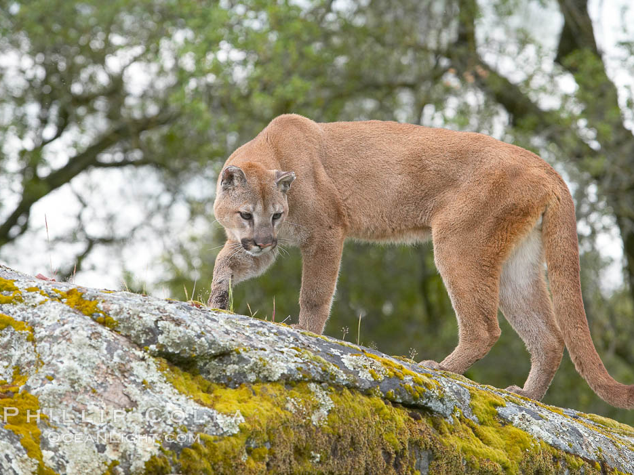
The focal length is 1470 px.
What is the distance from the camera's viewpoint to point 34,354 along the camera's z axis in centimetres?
593

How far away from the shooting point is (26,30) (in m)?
28.6

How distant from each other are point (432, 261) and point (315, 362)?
17.8 metres

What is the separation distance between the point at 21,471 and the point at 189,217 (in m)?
26.4

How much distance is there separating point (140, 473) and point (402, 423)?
194 centimetres

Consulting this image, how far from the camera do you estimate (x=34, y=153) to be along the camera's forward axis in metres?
30.1

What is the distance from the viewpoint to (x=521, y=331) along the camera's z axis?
12516 mm

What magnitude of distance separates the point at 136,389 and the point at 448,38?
22228 mm

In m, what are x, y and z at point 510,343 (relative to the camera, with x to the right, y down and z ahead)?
(4.50, 2.46, 34.09)

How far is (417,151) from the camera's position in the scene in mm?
13032

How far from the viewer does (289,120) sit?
564 inches

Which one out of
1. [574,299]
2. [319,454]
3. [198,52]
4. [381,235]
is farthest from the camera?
[198,52]

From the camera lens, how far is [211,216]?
27941 mm

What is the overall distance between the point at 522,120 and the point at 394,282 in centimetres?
1158

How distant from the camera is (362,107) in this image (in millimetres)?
29555

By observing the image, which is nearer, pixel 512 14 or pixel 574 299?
pixel 574 299

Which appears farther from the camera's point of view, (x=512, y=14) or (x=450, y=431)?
(x=512, y=14)

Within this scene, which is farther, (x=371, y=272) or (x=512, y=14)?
(x=371, y=272)

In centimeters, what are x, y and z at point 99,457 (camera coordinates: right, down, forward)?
(-80, 81, 538)

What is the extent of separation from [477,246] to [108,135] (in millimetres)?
22225

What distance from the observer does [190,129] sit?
28.9 m

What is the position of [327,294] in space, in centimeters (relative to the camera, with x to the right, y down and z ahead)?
(9, 49, 1273)

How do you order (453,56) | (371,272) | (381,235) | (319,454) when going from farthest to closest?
1. (371,272)
2. (453,56)
3. (381,235)
4. (319,454)
